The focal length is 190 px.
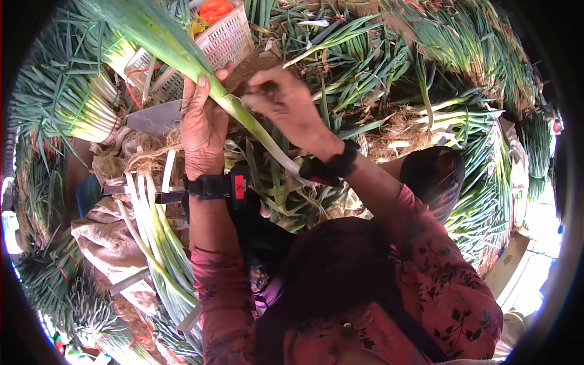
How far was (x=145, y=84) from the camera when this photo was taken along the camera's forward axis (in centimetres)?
45.3

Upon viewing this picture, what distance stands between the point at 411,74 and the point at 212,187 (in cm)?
116.8

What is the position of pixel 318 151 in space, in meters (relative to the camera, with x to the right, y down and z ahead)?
(0.046, -0.035, 0.248)

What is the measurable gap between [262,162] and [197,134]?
0.475 metres

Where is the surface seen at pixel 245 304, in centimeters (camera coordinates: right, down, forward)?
(-6.5, 21.3, 25.7)

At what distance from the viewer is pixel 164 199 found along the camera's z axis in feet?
1.157

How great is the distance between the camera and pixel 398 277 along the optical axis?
0.690ft

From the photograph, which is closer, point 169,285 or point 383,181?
point 383,181

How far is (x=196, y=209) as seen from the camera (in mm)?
258

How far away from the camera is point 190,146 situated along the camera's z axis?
23.8 cm

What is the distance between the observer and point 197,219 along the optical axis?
0.258m

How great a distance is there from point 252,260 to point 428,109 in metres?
0.880

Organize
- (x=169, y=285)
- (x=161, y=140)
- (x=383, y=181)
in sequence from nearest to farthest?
(x=383, y=181)
(x=169, y=285)
(x=161, y=140)

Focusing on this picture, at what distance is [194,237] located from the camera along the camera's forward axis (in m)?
0.265

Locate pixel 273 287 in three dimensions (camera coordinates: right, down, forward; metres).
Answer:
(-0.023, 0.231, 0.344)

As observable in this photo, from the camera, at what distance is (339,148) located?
0.805ft

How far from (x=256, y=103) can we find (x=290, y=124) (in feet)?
0.179

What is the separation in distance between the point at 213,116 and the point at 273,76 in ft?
0.369

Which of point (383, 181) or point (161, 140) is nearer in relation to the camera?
point (383, 181)

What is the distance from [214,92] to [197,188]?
14.4cm

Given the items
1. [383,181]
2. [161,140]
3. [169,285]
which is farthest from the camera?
[161,140]

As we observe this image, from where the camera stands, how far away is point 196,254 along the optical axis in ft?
0.849
